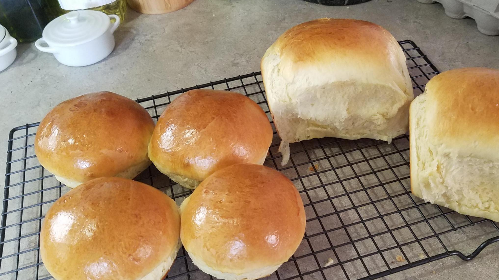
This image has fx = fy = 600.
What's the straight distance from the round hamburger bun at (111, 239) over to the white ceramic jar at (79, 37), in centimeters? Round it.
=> Approximately 34 centimeters
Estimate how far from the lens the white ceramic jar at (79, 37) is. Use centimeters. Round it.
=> Approximately 70 centimeters
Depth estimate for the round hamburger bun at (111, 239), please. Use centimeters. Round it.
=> Approximately 45 centimeters
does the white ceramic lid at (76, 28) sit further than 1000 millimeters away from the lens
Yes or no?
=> No
